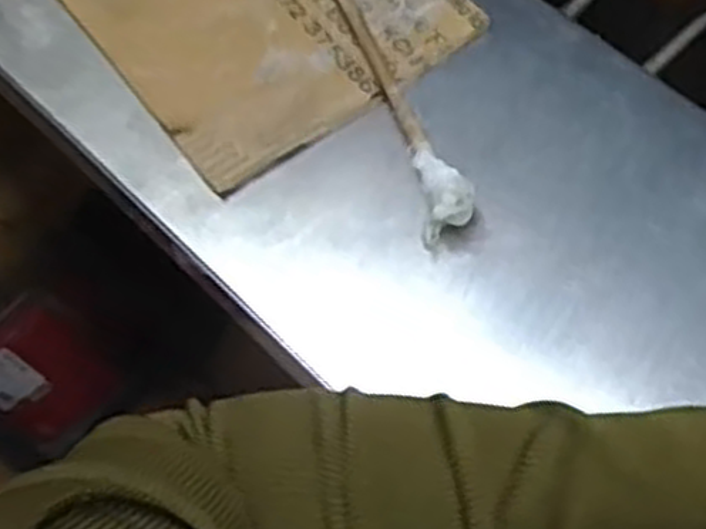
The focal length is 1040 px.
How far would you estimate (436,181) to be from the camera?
1.629 ft

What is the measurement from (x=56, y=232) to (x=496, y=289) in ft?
2.073

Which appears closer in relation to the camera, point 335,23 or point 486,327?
point 486,327

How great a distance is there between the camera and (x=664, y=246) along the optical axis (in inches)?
19.20

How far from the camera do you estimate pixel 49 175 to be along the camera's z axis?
96.7 cm

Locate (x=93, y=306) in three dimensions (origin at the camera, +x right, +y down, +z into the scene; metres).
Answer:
(-0.266, 0.040, 1.148)

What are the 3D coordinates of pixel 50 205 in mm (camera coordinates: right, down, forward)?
(-271, -57, 995)

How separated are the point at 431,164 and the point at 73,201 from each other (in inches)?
23.61

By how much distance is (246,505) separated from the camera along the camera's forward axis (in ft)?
1.087

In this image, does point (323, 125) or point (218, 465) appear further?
point (323, 125)

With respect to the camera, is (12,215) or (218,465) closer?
(218,465)

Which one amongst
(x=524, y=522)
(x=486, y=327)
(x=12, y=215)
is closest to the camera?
(x=524, y=522)

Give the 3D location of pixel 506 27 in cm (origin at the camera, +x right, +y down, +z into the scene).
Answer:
(8.5, -13.2, 56.3)

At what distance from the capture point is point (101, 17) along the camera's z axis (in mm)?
590

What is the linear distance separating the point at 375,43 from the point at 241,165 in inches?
3.90

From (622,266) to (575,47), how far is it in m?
0.137

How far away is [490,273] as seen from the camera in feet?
1.632

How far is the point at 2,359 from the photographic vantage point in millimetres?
1097

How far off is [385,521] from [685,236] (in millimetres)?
242

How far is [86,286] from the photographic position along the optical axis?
111.7 centimetres

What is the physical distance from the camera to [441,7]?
22.43 inches

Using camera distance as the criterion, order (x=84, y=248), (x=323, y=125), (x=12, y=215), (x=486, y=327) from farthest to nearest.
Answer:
(x=84, y=248)
(x=12, y=215)
(x=323, y=125)
(x=486, y=327)

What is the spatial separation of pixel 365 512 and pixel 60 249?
786 mm
